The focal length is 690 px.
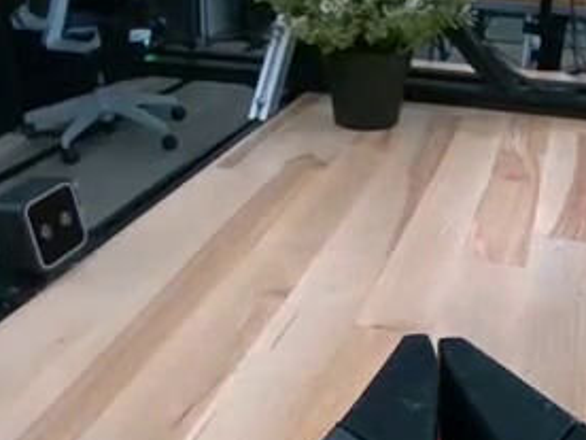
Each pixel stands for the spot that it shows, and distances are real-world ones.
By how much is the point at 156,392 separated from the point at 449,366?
278 mm

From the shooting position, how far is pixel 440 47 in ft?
2.584

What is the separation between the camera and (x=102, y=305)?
0.418m

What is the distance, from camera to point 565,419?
73 millimetres

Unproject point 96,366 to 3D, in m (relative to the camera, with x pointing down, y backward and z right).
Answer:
(0.075, -0.366, -0.099)

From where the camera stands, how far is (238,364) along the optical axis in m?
0.361

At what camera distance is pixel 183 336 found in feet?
1.264

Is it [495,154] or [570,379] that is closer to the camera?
[570,379]

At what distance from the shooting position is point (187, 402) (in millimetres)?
336

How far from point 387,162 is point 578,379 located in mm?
312

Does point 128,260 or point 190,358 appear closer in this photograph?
point 190,358

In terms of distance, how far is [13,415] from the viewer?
336 mm

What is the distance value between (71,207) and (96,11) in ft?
1.602

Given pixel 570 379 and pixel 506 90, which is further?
pixel 506 90

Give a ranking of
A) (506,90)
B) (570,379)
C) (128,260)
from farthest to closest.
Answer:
(506,90) → (128,260) → (570,379)

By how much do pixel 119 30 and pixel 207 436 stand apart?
677mm

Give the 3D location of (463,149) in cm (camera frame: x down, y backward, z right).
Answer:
(-6.5, -63.3, 15.9)

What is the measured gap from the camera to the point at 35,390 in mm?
351

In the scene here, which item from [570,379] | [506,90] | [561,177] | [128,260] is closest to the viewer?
[570,379]

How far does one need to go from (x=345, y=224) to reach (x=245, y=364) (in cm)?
17.2

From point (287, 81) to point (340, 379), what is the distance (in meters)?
0.495

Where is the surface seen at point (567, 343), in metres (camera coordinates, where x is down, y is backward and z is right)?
(0.068, -0.363, 0.151)

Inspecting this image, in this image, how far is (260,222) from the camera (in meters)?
0.512
